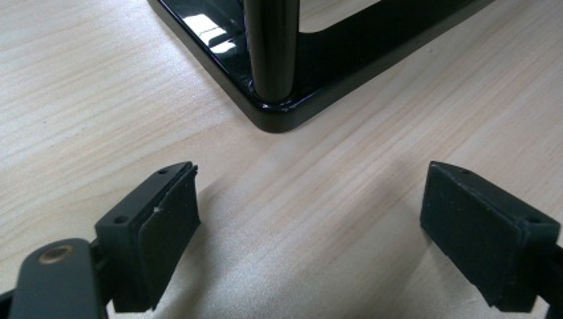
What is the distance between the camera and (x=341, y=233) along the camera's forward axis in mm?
101

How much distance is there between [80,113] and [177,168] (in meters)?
0.074

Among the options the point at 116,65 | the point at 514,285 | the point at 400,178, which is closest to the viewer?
the point at 514,285

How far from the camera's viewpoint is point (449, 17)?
14.2cm

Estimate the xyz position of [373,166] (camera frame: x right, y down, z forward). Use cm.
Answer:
(3.6, 0.3, 11.3)

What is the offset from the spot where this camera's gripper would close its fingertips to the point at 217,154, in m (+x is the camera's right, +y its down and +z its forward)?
(-0.035, -0.009, 0.002)

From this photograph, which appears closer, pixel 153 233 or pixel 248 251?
pixel 153 233

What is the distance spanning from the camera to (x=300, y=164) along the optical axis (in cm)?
11.3

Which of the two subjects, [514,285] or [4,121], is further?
[4,121]

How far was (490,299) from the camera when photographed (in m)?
0.066

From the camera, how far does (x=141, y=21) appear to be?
0.153 m

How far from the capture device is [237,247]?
9.8 centimetres

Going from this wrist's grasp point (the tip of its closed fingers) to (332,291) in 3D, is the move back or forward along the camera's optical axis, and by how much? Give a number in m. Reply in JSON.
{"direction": "back", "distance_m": 0.021}

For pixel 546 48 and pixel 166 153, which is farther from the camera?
pixel 546 48

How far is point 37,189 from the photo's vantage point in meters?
0.108

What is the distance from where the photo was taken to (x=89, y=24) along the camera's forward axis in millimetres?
152

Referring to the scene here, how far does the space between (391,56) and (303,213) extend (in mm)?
83

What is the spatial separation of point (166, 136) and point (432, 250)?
0.359 ft

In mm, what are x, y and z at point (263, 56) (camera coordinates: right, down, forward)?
(-6, -34, 94)

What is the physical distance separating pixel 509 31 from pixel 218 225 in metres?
0.176

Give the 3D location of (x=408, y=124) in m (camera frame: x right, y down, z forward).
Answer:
(0.054, -0.015, 0.123)

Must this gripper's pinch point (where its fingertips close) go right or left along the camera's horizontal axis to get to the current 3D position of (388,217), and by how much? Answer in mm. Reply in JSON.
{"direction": "right", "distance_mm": 29}

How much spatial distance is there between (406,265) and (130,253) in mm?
83

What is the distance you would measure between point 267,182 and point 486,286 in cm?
7.2

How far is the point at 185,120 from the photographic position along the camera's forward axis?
0.123 metres

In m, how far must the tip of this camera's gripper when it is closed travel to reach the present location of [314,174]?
0.004

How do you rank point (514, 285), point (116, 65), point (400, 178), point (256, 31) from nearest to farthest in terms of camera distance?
point (514, 285)
point (256, 31)
point (400, 178)
point (116, 65)
